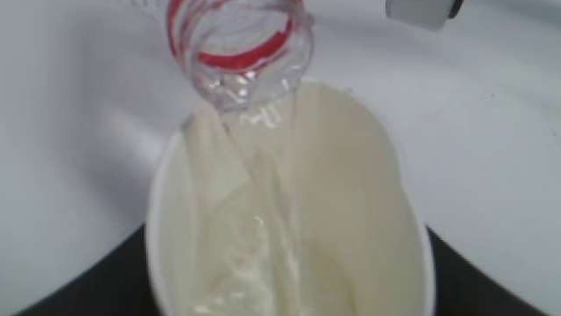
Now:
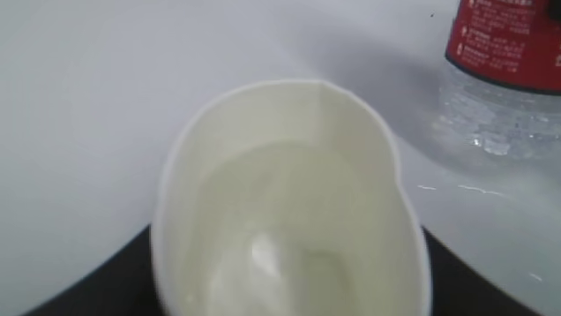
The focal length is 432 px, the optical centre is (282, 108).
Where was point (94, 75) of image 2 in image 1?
out of view
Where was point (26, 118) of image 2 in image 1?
out of view
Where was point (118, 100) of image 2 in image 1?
out of view
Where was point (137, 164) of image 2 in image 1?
out of view
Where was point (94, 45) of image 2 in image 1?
out of view
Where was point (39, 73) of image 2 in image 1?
out of view
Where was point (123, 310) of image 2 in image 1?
on the gripper
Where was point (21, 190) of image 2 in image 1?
out of view
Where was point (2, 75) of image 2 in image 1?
out of view
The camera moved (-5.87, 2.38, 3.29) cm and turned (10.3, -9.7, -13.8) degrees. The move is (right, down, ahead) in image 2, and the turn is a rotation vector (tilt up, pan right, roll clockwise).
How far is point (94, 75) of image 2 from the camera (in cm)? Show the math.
Same point in image 1: out of view, so can't triangulate
Estimated depth ≈ 26.0 cm
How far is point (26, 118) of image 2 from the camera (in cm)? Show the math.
Same point in image 1: out of view, so can't triangulate
Estimated depth ≈ 22.5 cm
